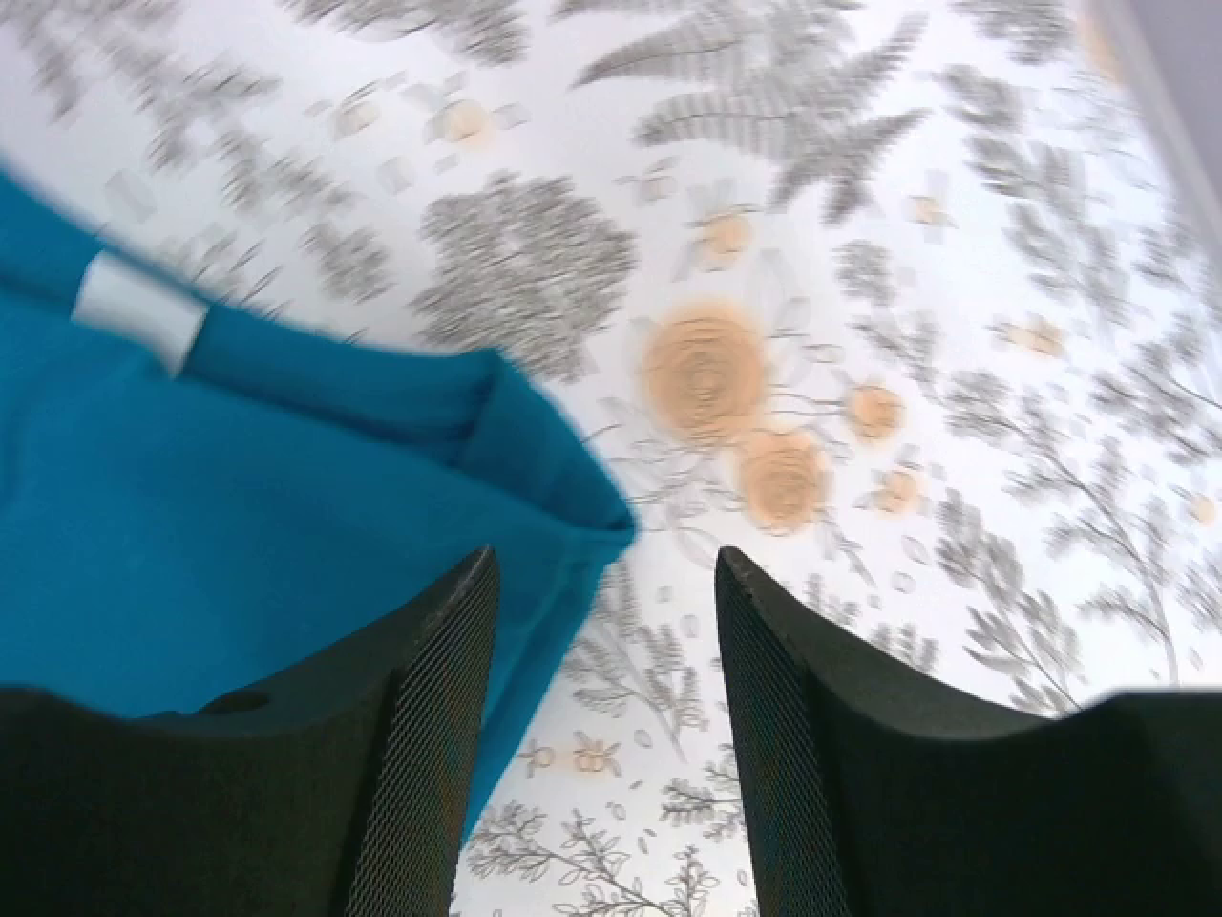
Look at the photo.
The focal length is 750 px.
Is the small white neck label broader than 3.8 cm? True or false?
false
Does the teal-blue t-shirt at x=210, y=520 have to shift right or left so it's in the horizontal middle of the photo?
right
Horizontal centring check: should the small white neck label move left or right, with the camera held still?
right
